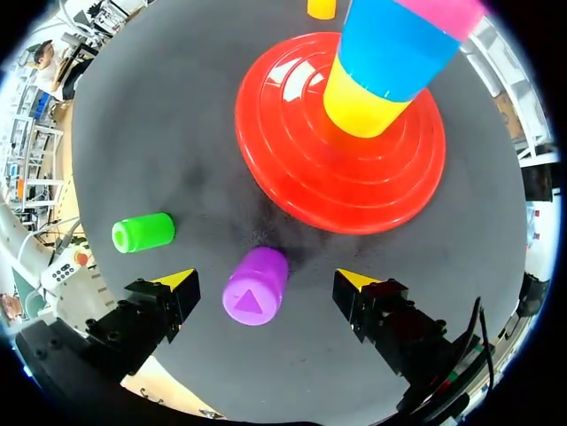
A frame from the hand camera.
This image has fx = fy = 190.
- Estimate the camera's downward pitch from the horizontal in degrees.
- 84°
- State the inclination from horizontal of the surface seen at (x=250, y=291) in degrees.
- 3°
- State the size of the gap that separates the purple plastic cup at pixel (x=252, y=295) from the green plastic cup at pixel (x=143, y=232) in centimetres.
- 7 centimetres
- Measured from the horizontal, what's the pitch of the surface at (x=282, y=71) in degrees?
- 1°
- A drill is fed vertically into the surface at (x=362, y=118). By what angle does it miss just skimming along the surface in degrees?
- 4°
